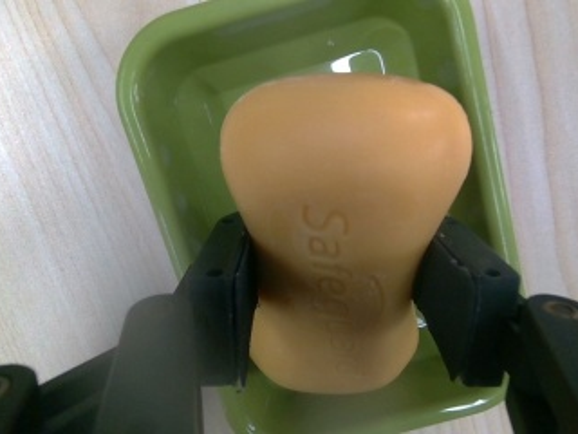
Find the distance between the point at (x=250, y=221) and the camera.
It's 8.0 centimetres away.
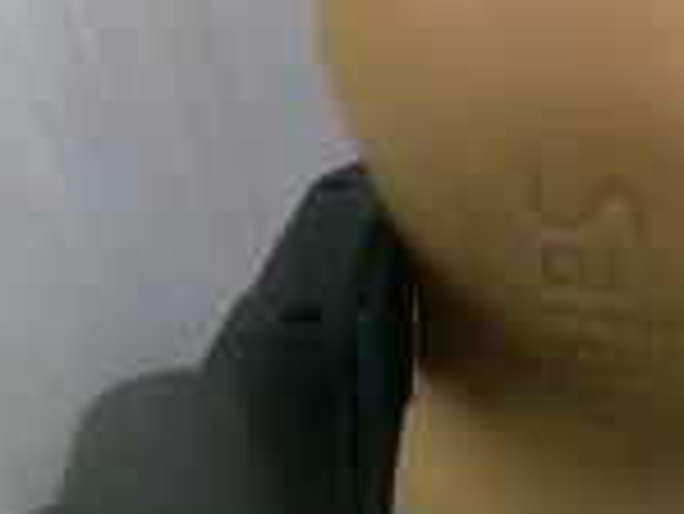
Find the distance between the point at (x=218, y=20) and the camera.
It's 14.1 centimetres away.
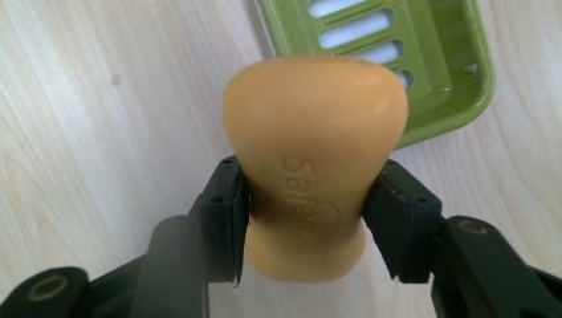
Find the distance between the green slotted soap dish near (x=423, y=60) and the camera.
It's 15.6 centimetres away.
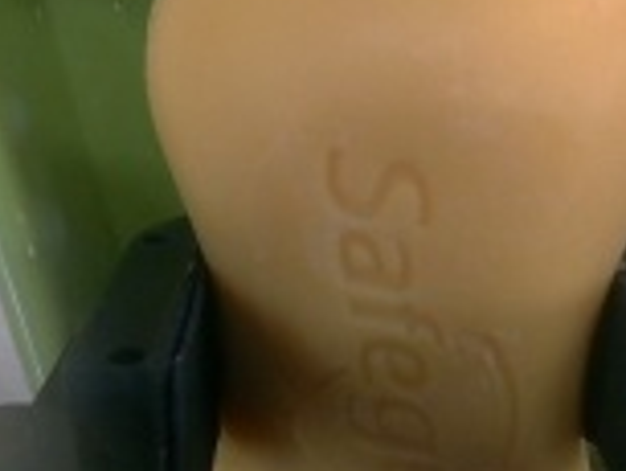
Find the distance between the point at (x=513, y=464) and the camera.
It's 8.4 centimetres away.
